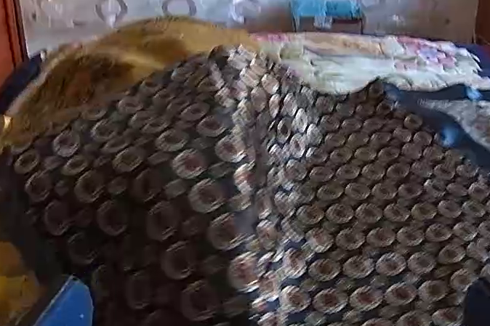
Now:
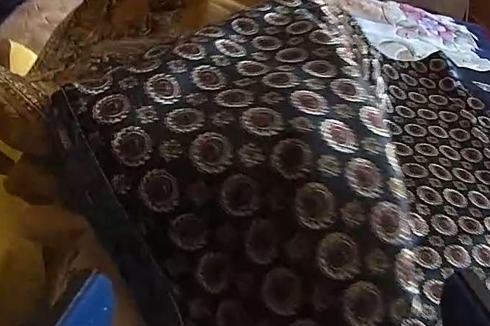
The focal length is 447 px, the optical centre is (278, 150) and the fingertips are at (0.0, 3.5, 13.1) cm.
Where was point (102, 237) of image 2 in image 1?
[26, 259]
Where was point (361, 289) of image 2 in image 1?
[197, 288]
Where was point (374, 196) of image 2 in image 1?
[211, 210]
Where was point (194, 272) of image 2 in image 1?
[90, 281]
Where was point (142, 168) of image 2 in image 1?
[44, 202]
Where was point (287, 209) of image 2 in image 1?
[143, 225]
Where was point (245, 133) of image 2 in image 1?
[113, 170]
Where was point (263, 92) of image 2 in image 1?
[138, 136]
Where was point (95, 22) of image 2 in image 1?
[52, 96]
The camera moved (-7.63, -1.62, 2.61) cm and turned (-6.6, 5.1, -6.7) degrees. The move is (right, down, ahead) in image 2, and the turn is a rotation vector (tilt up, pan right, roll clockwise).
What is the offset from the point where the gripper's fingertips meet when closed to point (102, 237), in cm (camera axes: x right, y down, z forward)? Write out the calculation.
Same point in image 1: (26, 259)
Lens distortion: too large to triangulate
Depth ≈ 15.1 cm
Right of the camera ≈ -6.4 cm
Down from the camera ≈ 3.1 cm
From the fingertips = (right, down, depth) - fingertips = (-6.4, 3.1, 15.1) - (0.0, 3.5, 13.1) = (-6.4, -0.4, 2.0) cm
Is that point where the fingertips would close? no
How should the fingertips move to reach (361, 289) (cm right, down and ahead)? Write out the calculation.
Same point in image 1: (197, 288)
Lens distortion: small
With the camera's turn undone = (197, 288) rotated by (6.6, -5.1, 6.7) degrees = (145, 223)
Parallax in x = 145 - 361 = -216 px
Pixels from centre = 145 - 278 = -133 px
Depth = (focal length · move right - pixels from centre · move ahead) / parallax = (447 · (-7.63) - (-133) · 2.61) / (-216) = (-3410.61 - (-347.13)) / (-216) = -3063.48 / (-216) = 14.2 cm
Right of the camera ≈ 2.8 cm
Down from the camera ≈ 4.6 cm
From the fingertips = (right, down, depth) - fingertips = (2.8, 4.6, 14.2) - (0.0, 3.5, 13.1) = (2.8, 1.1, 1.1) cm
Is that point where the fingertips would close? maybe
